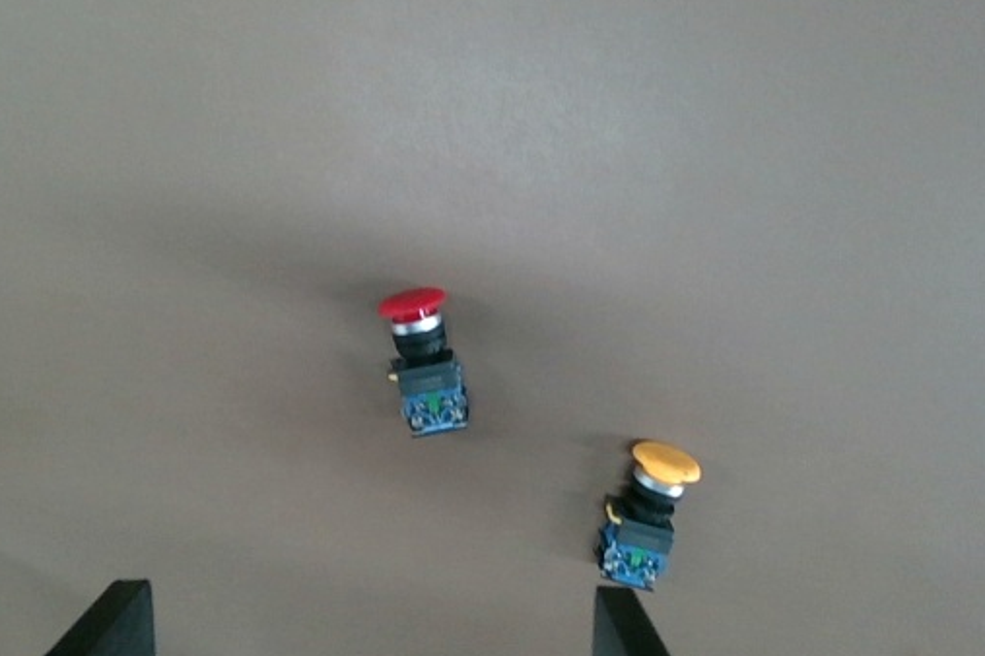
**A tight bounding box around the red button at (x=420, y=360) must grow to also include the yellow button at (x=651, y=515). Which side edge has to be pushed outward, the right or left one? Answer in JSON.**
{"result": "right"}

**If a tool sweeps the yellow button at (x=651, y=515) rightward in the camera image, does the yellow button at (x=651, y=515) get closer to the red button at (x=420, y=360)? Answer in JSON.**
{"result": "no"}

